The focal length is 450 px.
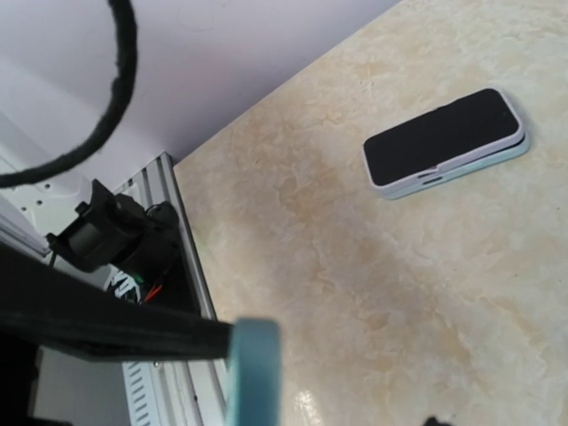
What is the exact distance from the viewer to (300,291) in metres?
0.429

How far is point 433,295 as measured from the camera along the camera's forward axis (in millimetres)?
360

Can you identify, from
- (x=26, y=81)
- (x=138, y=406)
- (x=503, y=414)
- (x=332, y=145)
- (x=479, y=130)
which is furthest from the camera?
(x=26, y=81)

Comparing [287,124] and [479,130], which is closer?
[479,130]

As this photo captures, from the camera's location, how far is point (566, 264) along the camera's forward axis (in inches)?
12.36

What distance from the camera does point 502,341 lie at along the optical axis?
0.311m

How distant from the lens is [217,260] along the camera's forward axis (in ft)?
1.667

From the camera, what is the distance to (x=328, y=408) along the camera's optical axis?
35.1 centimetres

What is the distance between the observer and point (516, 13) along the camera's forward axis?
481 millimetres

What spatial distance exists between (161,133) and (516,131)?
1.649 ft

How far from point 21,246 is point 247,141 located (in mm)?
422

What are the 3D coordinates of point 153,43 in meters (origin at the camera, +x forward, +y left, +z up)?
(0.581, 0.172, 0.231)

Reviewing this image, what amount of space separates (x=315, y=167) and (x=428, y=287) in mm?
202

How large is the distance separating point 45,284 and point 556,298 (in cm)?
33.6

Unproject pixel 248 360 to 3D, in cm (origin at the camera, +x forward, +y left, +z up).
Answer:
(6.4, 0.5, -2.1)

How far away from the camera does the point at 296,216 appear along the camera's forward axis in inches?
19.04

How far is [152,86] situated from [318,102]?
241mm

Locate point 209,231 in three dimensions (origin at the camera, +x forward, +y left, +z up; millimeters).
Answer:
(542, 84, -21)

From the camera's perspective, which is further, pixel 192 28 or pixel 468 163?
pixel 192 28

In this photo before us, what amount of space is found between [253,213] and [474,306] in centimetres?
27.0

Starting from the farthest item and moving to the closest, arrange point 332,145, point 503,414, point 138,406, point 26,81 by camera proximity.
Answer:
point 26,81 > point 332,145 > point 138,406 > point 503,414

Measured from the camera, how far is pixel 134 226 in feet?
1.516

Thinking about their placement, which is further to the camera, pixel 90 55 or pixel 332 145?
pixel 90 55
